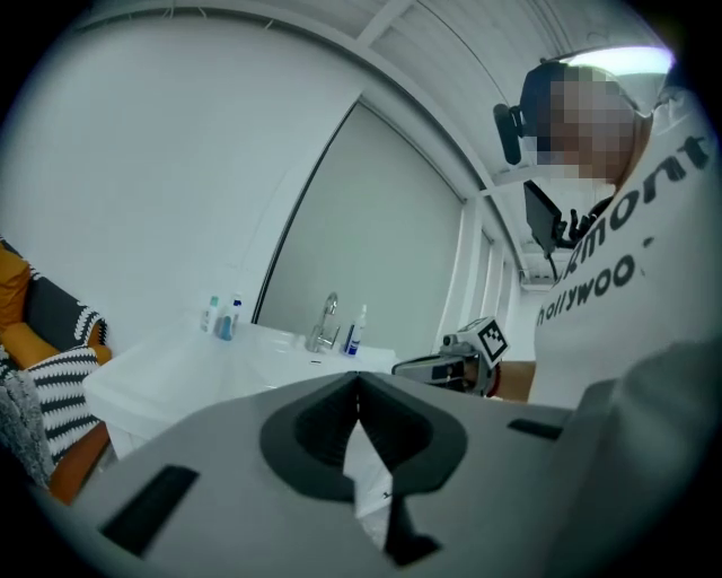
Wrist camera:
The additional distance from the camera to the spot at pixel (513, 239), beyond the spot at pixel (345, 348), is 130.5 cm.
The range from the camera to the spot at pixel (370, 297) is 108.7 cm.
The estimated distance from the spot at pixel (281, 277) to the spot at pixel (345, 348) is 46.6 cm.
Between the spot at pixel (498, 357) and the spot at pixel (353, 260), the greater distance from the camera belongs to the spot at pixel (353, 260).
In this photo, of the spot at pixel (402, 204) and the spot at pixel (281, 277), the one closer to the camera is the spot at pixel (281, 277).
